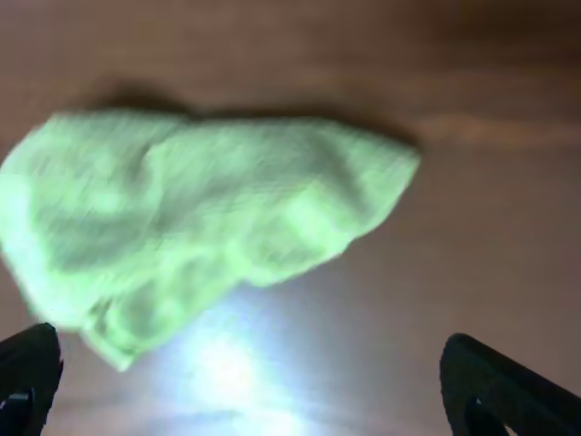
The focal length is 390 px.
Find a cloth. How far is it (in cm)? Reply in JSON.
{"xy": [156, 207], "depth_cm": 25.1}
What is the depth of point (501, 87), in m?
0.21
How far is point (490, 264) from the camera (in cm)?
21.9
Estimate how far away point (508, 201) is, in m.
0.21
